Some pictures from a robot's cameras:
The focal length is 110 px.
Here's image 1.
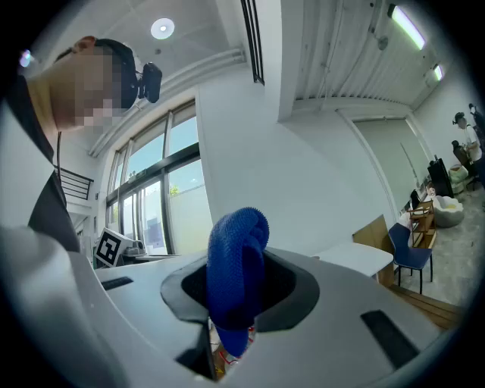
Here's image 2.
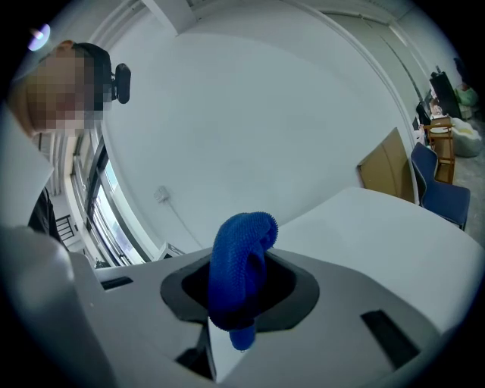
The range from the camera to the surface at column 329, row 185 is 53 centimetres.
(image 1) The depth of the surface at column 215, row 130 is 156 centimetres.
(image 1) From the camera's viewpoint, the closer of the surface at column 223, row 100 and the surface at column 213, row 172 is the surface at column 213, row 172.
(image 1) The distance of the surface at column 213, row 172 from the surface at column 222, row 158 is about 22 centimetres.
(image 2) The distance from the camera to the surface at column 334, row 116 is 45 centimetres.
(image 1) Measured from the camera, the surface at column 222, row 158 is 142 centimetres away.
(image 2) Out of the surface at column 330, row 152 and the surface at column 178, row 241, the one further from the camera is the surface at column 178, row 241.
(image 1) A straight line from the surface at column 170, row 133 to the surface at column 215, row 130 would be 156 centimetres long.
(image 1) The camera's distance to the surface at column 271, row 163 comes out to 129 centimetres.
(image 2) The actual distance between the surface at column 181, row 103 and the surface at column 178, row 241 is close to 88 centimetres.
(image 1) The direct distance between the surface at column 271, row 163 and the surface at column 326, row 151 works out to 74 centimetres.
